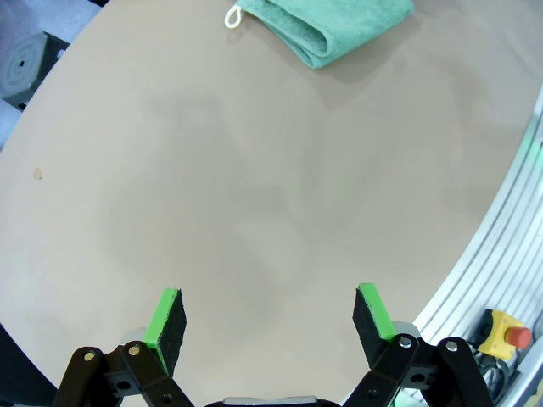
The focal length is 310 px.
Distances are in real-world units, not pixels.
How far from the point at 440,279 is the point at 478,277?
217 mm

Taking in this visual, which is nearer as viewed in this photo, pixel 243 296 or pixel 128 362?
pixel 128 362

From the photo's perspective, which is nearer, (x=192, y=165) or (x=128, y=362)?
(x=128, y=362)

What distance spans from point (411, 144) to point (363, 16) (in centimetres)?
16.6

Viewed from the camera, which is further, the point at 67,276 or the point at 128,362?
the point at 67,276

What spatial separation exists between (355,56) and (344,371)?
37.8cm

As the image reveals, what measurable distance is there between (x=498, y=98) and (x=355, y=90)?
221mm

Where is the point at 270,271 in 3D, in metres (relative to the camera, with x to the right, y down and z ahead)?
(0.000, 0.068, 0.327)

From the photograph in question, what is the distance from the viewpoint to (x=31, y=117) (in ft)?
1.104

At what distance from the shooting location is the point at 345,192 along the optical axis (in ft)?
1.075

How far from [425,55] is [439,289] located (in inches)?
14.50

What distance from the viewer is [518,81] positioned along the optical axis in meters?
0.328

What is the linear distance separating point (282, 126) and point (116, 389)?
0.971 feet

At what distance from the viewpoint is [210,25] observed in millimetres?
334

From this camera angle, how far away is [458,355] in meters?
0.084

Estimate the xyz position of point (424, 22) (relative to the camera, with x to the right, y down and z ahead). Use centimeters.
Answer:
(21.2, -25.6, 33.1)

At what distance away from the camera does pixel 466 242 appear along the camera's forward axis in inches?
12.74

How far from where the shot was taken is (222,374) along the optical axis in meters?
0.325

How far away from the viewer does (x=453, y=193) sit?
1.068ft

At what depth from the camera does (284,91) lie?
33.1 centimetres

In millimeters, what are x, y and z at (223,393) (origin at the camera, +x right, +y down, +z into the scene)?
(-57, 224, 325)
